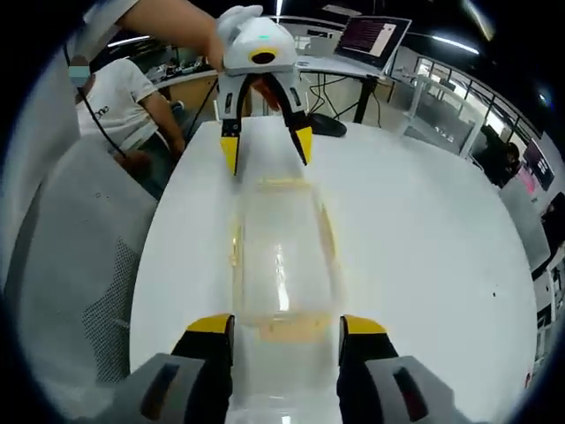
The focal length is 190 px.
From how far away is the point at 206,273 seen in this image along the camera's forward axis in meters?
0.186

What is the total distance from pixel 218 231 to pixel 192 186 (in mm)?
100

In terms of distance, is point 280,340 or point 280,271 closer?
point 280,340

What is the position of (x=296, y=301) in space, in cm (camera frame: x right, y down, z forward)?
(1.2, 7.8, 17.6)

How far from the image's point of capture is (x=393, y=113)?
107.97 inches

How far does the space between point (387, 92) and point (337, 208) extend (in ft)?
16.232

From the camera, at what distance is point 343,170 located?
0.297 m

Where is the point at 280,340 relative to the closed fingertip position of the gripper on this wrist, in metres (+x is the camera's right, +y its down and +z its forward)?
(-0.015, 0.055, 0.025)

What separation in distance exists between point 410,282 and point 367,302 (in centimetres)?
7.3

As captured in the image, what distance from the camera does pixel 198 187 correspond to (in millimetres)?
256

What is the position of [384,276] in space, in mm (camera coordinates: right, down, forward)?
(121, 63, 194)

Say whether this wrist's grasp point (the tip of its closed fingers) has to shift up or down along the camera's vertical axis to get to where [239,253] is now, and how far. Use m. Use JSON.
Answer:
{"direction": "up", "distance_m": 0.024}

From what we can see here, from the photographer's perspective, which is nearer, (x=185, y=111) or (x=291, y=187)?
(x=291, y=187)

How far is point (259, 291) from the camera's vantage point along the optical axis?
0.590ft

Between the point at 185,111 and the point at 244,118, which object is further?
the point at 185,111

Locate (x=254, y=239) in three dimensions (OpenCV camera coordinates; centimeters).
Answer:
(-3.4, 1.8, 21.3)

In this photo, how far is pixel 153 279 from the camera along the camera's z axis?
0.566 feet

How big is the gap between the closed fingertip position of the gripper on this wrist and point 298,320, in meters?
0.054

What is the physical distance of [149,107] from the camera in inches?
18.27

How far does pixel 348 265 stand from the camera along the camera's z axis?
0.202 meters

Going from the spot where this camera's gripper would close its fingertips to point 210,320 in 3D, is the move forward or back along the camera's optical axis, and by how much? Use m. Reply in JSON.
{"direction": "back", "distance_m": 0.034}

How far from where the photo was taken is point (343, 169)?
0.987ft

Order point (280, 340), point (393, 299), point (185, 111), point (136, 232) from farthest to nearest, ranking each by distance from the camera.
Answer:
1. point (185, 111)
2. point (136, 232)
3. point (393, 299)
4. point (280, 340)

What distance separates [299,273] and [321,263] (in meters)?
0.028

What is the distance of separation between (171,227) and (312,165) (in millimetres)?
237

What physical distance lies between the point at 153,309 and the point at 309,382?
0.592ft

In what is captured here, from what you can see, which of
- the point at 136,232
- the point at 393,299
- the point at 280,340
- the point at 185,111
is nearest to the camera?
the point at 280,340
